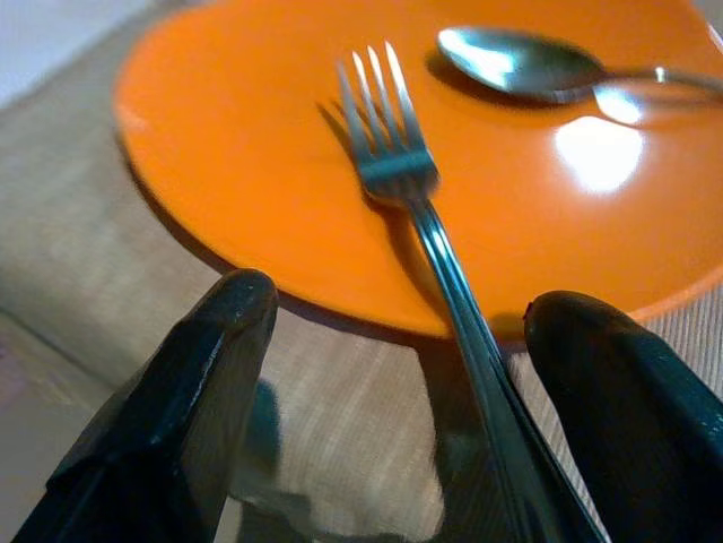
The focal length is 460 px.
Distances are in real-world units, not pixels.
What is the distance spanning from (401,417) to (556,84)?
14.1 cm

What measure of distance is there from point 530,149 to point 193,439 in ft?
0.491

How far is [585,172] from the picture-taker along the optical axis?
6.22 inches

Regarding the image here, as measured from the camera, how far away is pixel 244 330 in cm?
8.0

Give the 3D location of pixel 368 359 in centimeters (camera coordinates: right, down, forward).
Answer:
(0.1, 2.5, 13.0)

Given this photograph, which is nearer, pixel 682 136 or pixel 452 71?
pixel 682 136

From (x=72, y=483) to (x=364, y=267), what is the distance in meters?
0.093

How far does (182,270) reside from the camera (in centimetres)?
15.5

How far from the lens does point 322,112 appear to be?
0.187 m

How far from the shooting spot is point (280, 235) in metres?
0.145

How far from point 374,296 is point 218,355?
0.209 feet

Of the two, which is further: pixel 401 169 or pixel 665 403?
pixel 401 169

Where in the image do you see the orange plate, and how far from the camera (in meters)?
(247,136), 0.178 meters

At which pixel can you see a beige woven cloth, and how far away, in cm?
(67, 226), 17.3 cm

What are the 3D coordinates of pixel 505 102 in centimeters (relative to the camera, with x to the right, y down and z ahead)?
(5.6, -6.7, 18.2)

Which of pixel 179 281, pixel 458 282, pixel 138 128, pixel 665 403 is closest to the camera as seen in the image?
pixel 665 403

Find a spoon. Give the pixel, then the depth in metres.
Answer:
[514,62], 0.185 metres

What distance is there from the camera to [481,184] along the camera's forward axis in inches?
6.21

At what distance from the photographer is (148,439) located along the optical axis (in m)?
0.056

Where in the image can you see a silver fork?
(399, 170)

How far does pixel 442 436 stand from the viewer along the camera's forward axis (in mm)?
117
